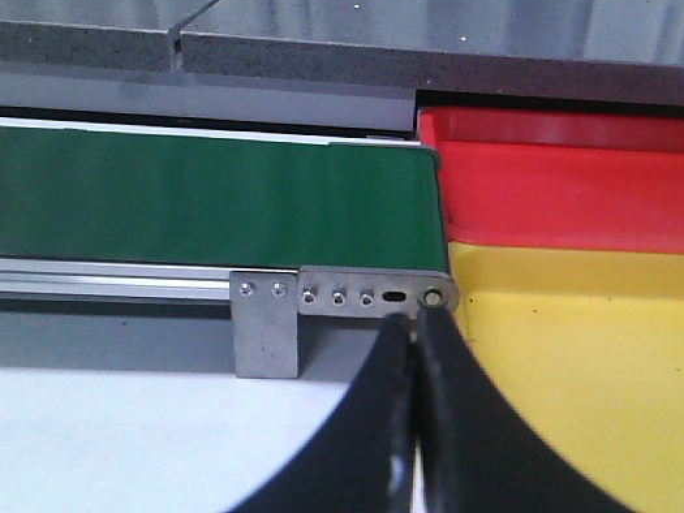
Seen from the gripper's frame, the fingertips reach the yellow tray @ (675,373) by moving 14.4 cm right, 15.7 cm down and 20.9 cm forward.
